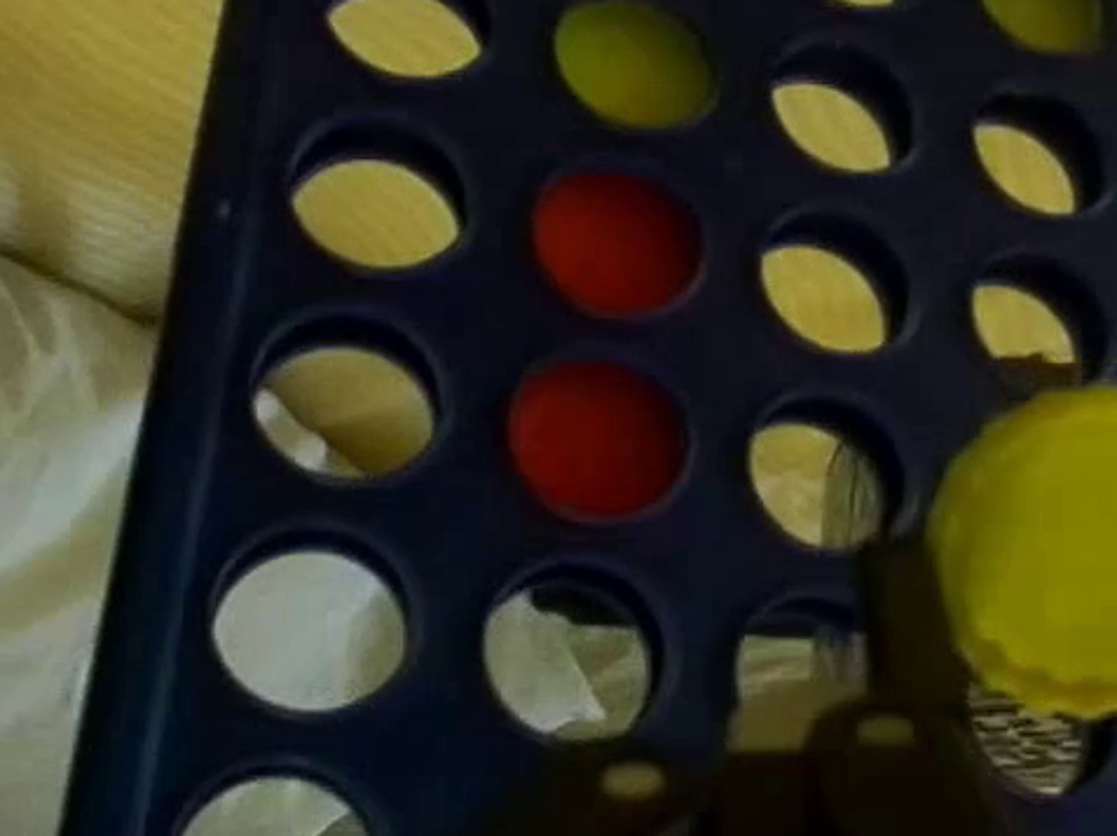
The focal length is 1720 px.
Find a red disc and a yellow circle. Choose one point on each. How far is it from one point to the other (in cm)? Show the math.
Red disc: pixel (600, 434), depth ≈ 24.2 cm
Yellow circle: pixel (631, 59), depth ≈ 26.2 cm
Gap in the image plane ≈ 5.7 cm
Depth gap = 26.2 - 24.2 = 2.0 cm
Straight-line distance = √(gap in the image plane² + depth gap²) = √(5.7² + 2.0²) = 6.0 cm
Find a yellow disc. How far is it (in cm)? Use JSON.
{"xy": [1099, 532], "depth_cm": 16.4}
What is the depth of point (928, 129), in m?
0.270
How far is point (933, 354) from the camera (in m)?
0.259
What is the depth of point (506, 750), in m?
0.224
